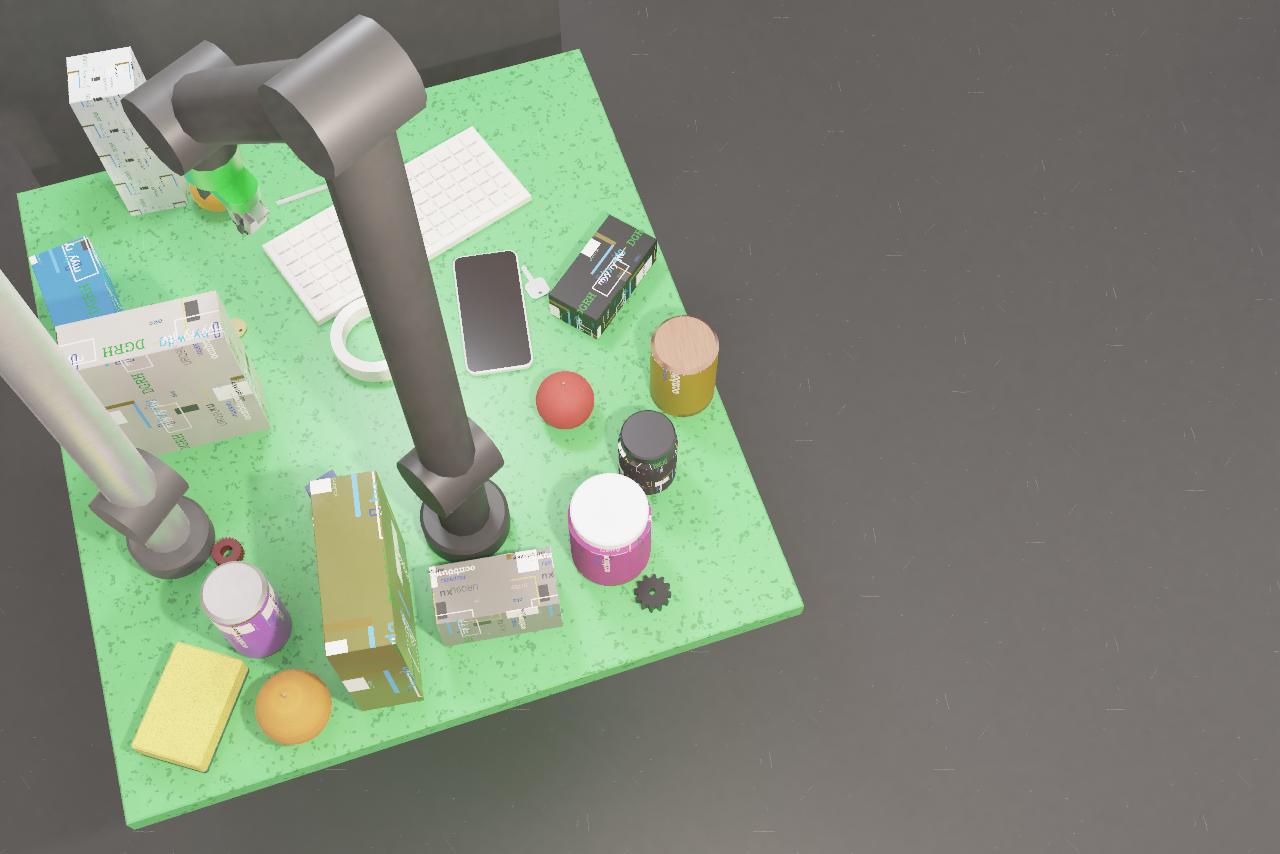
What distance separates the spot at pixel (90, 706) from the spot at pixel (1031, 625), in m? 1.4 meters
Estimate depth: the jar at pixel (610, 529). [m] 1.4 meters
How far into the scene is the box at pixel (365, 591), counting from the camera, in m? 1.3 meters
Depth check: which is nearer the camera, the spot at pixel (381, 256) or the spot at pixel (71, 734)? the spot at pixel (381, 256)
